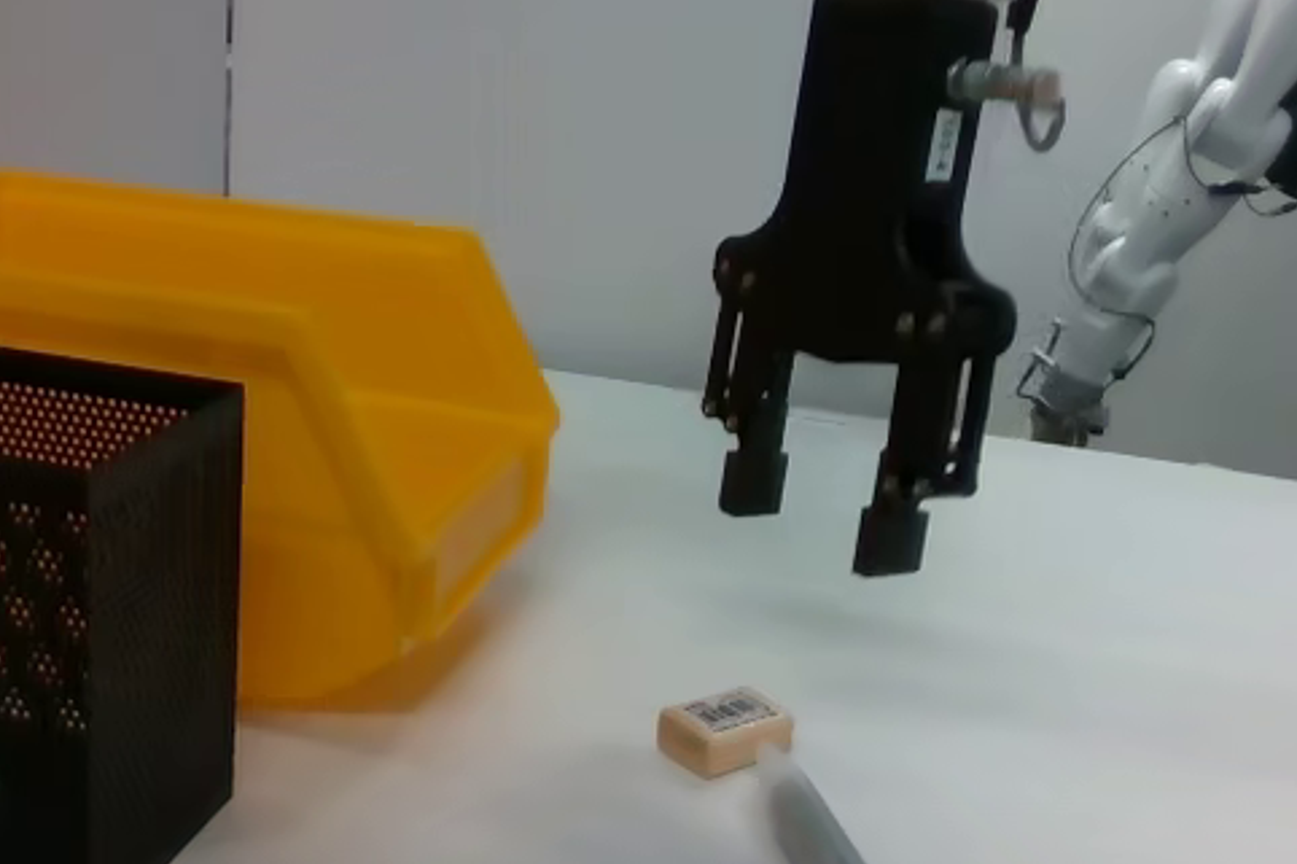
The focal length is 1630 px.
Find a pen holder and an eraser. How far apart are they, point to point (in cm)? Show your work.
Pen holder: pixel (14, 569), depth: about 33.6 cm
Eraser: pixel (714, 733), depth: about 44.9 cm
Difference in the image plane: about 16.4 cm
Depth difference = 44.9 - 33.6 = 11.3 cm
Distance = sqrt(difference in the image plane^2 + depth difference^2) = sqrt(16.4^2 + 11.3^2) = 19.9 cm
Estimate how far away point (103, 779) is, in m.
0.352
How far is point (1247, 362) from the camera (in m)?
2.500
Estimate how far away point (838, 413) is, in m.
0.865
